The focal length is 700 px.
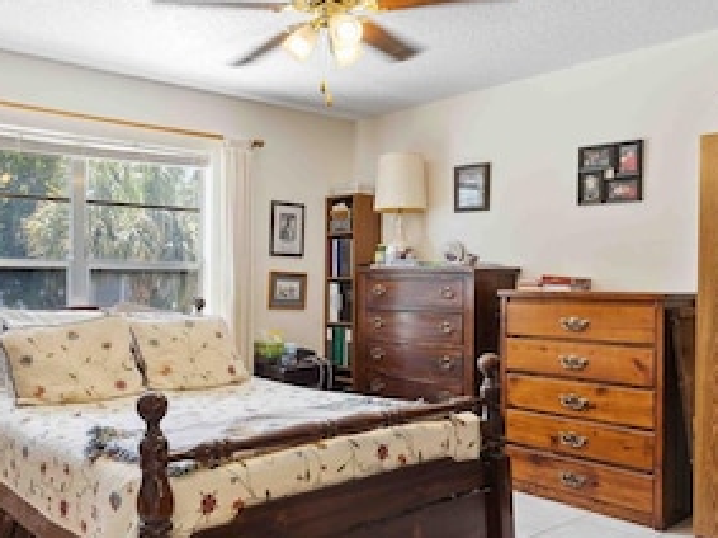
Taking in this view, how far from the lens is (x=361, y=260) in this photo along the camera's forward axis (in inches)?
210

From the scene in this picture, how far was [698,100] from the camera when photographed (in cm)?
405

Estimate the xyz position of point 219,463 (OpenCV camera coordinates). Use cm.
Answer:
(-43, 58, 205)

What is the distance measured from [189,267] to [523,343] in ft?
7.10

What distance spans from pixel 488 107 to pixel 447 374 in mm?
1797

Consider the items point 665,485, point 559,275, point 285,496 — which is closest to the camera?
point 285,496

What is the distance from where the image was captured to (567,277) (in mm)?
4521

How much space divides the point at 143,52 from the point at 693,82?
293 cm

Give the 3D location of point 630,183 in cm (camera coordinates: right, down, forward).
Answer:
(146, -48, 430)

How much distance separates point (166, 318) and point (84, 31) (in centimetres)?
158

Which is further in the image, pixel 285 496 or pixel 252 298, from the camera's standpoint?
pixel 252 298

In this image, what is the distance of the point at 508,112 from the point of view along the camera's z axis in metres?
4.82

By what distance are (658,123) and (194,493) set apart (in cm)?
336

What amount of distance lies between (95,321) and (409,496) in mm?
1784

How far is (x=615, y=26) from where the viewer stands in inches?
151

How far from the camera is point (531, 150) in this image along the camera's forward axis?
4726 mm

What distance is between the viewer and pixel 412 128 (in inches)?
212

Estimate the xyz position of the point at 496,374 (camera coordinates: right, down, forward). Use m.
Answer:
(0.52, 0.42, 2.97)

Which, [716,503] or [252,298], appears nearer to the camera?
[716,503]

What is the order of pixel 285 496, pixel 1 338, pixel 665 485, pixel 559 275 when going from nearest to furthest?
pixel 285 496
pixel 1 338
pixel 665 485
pixel 559 275

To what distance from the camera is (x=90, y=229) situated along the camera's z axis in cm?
415

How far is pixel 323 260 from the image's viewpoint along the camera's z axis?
5.50 m

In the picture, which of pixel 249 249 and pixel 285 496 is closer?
pixel 285 496
